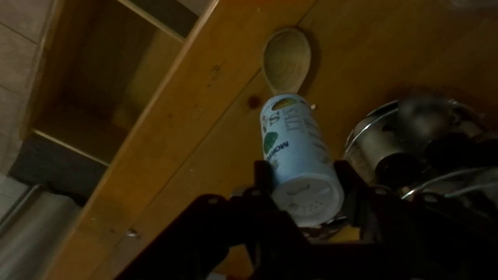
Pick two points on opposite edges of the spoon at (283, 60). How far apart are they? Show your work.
True size: about 5.6 cm
Endpoints: (262, 62), (310, 59)
Size in the image = sqrt((310 - 262)^2 + (62 - 59)^2) = 48 px
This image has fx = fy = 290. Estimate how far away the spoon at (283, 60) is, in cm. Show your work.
Depth = focal length * true size / size in the image = 290 * 5.6 / 48 = 33.8 cm
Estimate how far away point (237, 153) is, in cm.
42.6
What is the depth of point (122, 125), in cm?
70.0
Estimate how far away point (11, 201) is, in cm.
161.1
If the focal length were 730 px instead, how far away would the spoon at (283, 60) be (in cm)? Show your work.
Depth = focal length * true size / size in the image = 730 * 5.6 / 48 = 85.2 cm
